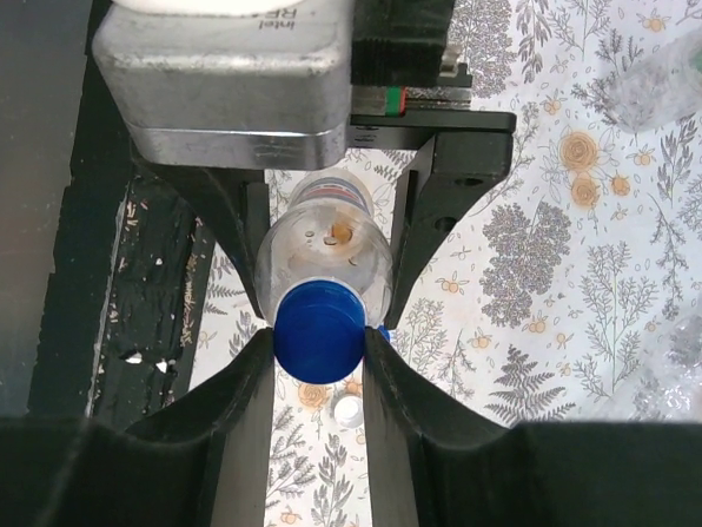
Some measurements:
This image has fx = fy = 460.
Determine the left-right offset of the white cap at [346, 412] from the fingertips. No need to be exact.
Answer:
Right: 2 centimeters.
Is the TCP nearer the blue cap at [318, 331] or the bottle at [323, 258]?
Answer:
The blue cap.
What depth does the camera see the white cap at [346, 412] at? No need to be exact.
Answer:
44 centimeters.
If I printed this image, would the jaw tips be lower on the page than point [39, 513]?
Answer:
No.
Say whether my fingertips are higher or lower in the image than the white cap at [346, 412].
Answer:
Higher.
